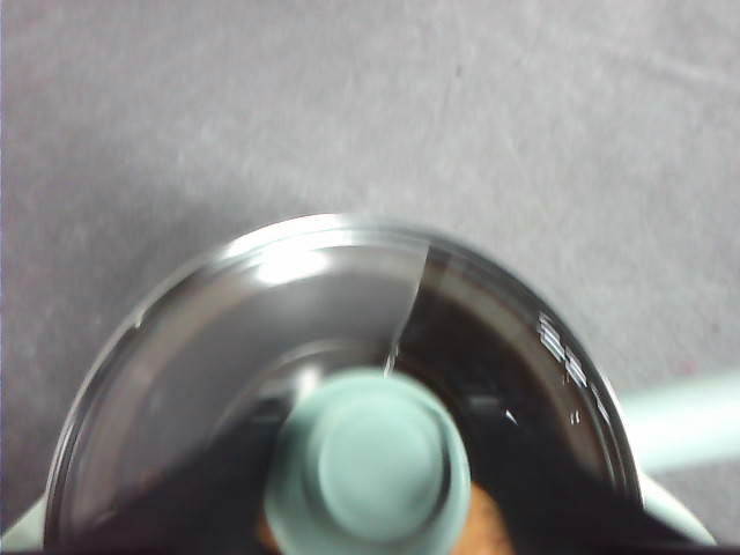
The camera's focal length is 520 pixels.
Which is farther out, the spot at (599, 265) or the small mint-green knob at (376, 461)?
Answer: It would be the spot at (599, 265).
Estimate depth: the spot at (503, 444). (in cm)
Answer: It's roughly 9.3 cm from the lens.
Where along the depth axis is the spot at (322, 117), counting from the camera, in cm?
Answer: I'd say 37.2 cm.
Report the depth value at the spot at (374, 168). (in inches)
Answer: About 14.2 in from the camera.
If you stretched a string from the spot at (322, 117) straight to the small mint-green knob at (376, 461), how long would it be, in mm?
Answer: Close to 306 mm.
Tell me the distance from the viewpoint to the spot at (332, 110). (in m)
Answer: It's 0.375 m away.
